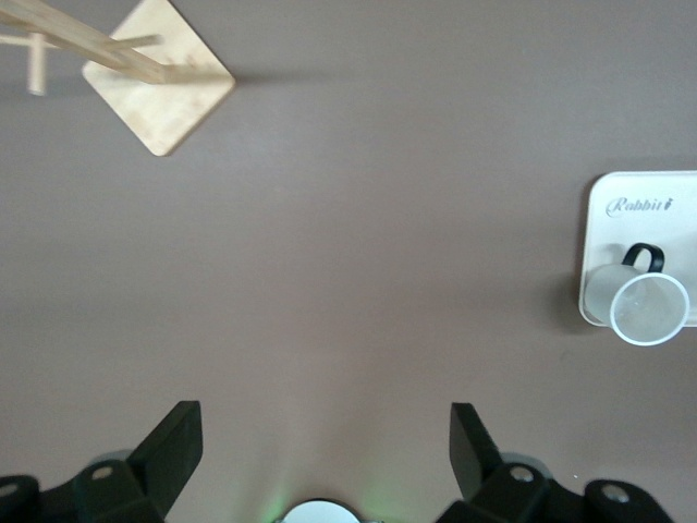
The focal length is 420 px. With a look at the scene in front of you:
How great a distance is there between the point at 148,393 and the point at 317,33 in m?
0.62

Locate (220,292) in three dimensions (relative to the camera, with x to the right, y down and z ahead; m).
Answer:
(-0.203, 0.041, 0.653)

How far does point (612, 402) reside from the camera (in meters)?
0.65

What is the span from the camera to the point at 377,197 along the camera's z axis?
608mm

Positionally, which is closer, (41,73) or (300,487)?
(41,73)

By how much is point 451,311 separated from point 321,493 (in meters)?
0.39

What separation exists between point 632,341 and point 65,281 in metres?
0.83

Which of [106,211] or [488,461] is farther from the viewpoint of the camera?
[106,211]

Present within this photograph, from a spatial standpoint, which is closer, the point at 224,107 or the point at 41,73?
the point at 41,73

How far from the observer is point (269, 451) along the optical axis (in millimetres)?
705

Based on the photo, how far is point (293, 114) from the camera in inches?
23.31

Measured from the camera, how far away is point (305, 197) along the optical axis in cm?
61.5

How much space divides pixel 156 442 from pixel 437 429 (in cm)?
62.6

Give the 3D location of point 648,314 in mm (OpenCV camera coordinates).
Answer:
(420, 68, 592)

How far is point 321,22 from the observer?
56.4cm

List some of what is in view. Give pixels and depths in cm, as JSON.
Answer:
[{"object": "rack", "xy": [158, 90], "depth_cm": 58.7}, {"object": "cup", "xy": [648, 305], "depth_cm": 60.2}]

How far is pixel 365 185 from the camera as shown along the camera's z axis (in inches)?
23.85

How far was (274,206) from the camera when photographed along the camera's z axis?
620mm
